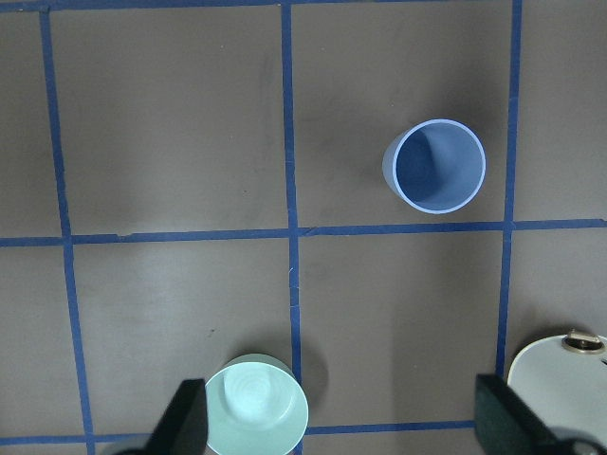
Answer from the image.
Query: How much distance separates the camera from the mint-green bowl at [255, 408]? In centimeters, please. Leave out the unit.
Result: 51.3
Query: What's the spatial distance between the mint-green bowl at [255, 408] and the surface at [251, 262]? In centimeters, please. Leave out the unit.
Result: 17.4
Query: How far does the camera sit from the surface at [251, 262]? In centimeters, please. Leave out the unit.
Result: 48.6
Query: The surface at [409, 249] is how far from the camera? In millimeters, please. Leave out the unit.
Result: 488
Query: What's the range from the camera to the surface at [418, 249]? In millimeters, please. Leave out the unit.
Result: 488
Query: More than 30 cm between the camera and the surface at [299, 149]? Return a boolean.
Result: True
